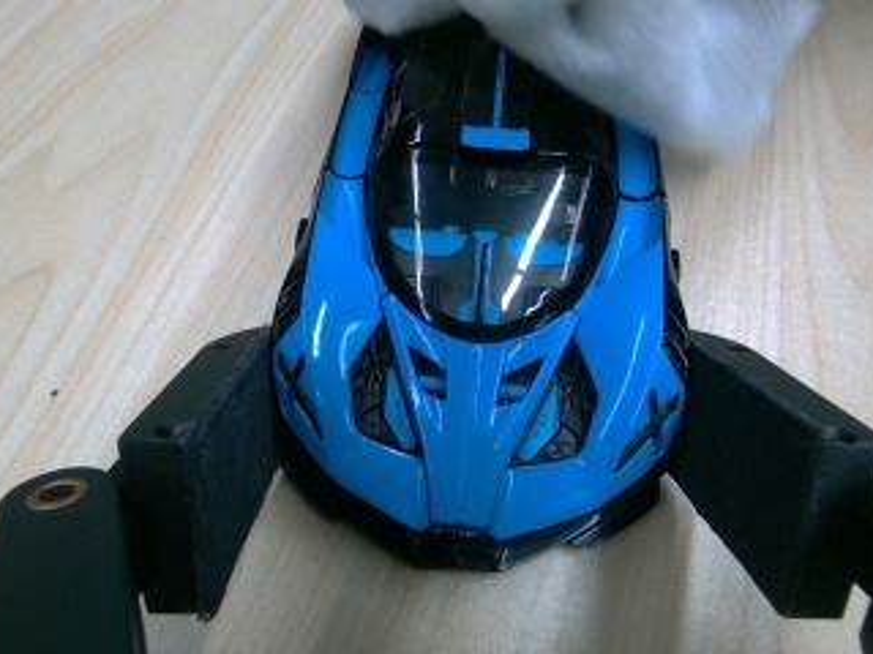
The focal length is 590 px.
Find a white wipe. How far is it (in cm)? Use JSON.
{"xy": [672, 61], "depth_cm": 9.7}
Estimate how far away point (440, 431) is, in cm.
8.1
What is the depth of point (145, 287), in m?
0.128
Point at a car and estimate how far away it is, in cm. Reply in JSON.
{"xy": [478, 320], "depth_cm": 8.4}
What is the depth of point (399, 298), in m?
0.086
